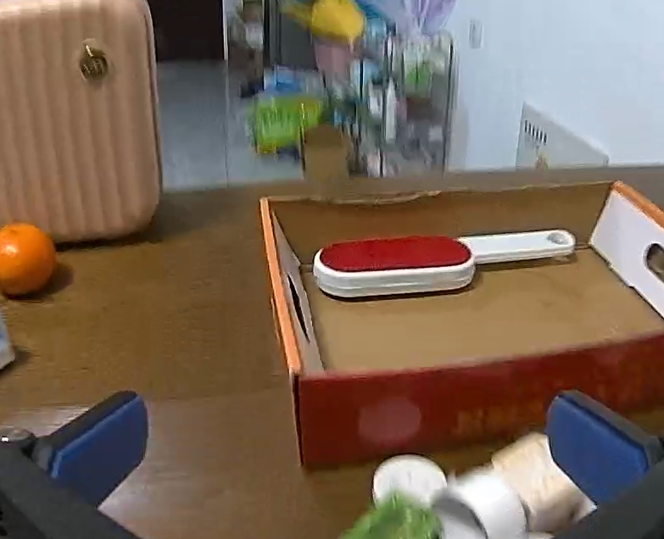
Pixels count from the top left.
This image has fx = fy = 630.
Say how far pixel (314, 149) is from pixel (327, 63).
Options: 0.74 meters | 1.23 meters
0.74 meters
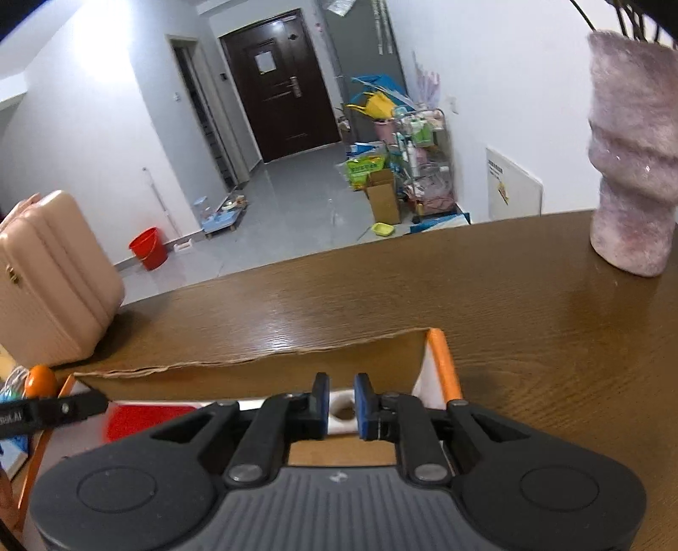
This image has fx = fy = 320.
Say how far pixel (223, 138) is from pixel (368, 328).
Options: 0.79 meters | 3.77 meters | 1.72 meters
3.77 meters
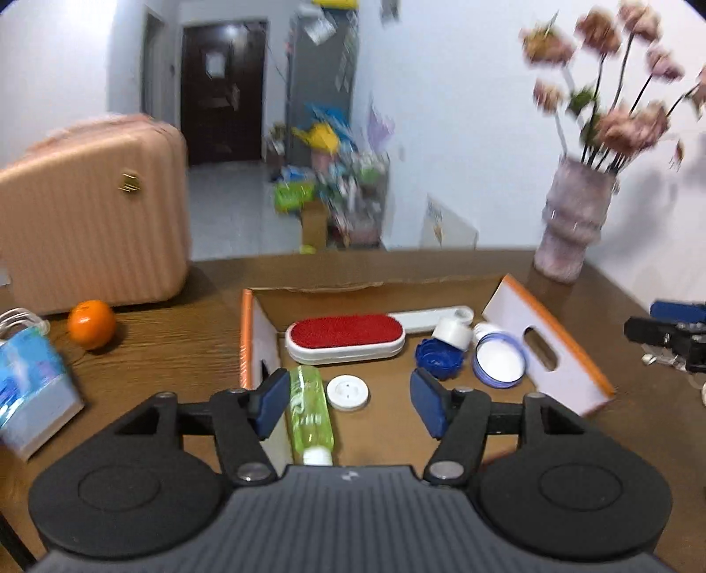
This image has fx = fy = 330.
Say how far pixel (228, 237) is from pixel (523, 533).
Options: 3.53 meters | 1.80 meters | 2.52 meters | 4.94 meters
2.52 meters
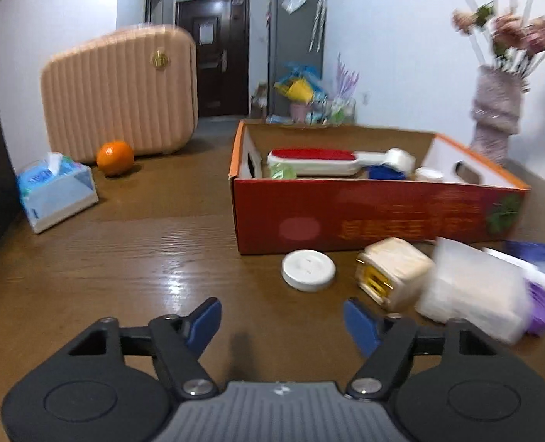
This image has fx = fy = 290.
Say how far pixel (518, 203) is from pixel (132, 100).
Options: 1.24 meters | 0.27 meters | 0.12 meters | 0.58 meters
0.58 meters
